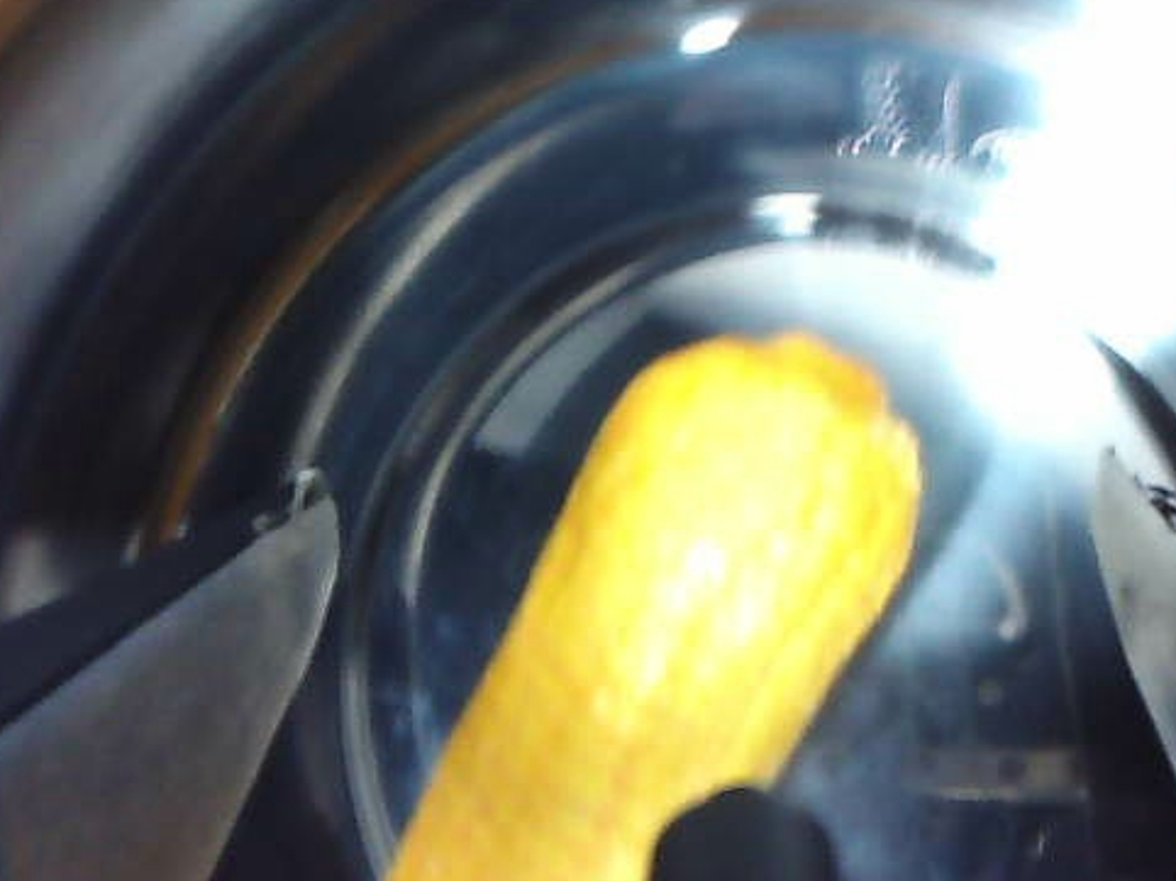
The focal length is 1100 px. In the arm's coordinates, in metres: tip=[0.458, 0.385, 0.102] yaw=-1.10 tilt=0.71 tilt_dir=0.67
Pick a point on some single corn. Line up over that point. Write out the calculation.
Single corn: pixel (694, 616)
Spot straight below the gripper: (723, 504)
Error right in the picture: about -0.001 m
Error up in the picture: about -0.014 m
Picture right, in the arm's axes = (cos(yaw), sin(yaw)) = (cos(-1.10), sin(-1.10)) = (0.454, -0.891)
Picture up, in the arm's axes = (-sin(yaw), cos(yaw)) = (0.891, 0.454)
Move = error right * picture right + error up * picture up = -0.001 * (0.454, -0.891) + (-0.014) * (0.891, 0.454) = (-0.013, -0.005) m
New position = tip + move = (0.458, 0.385) + (-0.013, -0.005) = (0.445, 0.380) m
Length of the move = sqrt((-0.013)^2 + (-0.005)^2) = 0.014 m
Lined up to begin with (within 0.02 m)? 0.014 < 0.02, so yes
